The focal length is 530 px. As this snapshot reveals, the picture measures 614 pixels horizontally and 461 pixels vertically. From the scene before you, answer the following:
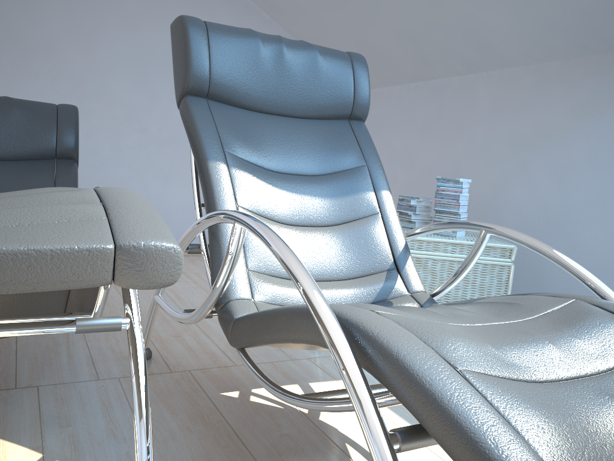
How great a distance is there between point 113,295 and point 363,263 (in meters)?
1.75

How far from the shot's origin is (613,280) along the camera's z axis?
2676mm

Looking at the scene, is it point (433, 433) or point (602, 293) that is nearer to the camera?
point (433, 433)

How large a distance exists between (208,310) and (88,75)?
3.02 metres

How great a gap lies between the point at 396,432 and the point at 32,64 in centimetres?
374

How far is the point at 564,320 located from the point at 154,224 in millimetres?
838

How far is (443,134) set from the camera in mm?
3778

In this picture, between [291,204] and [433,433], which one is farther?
[291,204]

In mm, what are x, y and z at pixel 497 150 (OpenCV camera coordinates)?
(1201, -500, 3344)

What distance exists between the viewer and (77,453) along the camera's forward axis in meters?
1.37

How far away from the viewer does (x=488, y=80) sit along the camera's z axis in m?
3.43

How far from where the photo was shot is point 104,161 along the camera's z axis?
3.88 metres

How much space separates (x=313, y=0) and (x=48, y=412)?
125 inches

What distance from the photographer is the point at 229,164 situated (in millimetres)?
1616

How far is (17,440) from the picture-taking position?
1.40 meters

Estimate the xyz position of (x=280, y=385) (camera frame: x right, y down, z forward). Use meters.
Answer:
(-0.09, 0.56, 1.91)

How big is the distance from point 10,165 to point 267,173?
100 centimetres

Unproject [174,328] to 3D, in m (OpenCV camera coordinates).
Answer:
(-0.61, 0.45, 2.43)

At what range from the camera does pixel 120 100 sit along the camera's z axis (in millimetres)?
3880

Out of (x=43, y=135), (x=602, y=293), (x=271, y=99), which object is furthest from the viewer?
(x=43, y=135)

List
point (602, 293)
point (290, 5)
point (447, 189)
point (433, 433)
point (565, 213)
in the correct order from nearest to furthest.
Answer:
point (433, 433)
point (602, 293)
point (447, 189)
point (565, 213)
point (290, 5)

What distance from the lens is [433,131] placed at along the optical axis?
3.87 metres

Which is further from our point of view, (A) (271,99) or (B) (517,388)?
(A) (271,99)
